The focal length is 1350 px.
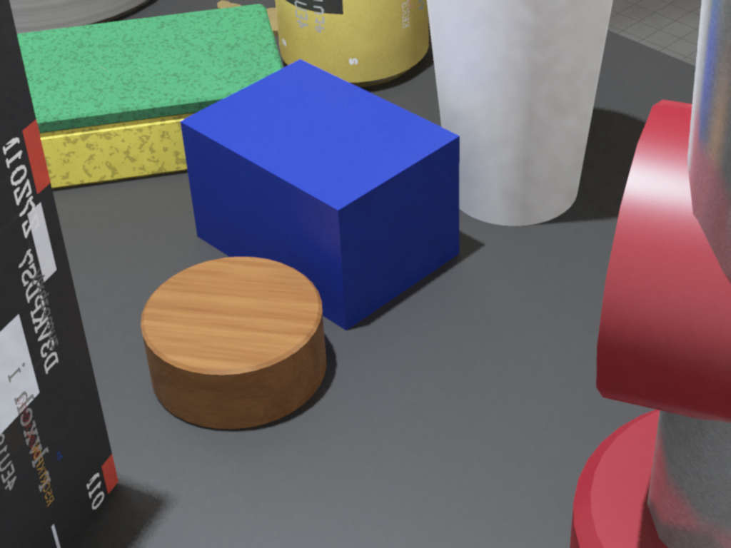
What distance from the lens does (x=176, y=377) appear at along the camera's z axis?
397 mm

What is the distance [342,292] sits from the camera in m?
0.429

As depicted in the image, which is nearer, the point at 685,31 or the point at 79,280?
the point at 79,280

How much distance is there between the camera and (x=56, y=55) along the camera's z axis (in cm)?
52.6

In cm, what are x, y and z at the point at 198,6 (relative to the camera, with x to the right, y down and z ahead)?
(-7.7, -12.3, 62.1)

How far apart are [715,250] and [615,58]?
32.6cm

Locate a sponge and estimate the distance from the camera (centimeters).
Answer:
(138, 87), 50.4 centimeters

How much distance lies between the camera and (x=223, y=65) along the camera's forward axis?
51.4 centimetres

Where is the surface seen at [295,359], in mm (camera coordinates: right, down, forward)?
(-21, 25, 398)

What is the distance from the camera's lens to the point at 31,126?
0.312 m

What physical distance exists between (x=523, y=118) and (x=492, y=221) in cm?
4.8

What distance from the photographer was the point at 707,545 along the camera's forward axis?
0.306 metres

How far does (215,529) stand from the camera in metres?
0.375

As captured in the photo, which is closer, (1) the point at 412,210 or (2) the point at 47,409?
(2) the point at 47,409

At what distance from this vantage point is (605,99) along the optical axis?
0.543m

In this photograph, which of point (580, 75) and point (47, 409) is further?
point (580, 75)

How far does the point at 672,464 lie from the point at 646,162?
0.077 metres

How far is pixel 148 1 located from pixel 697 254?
42.1cm
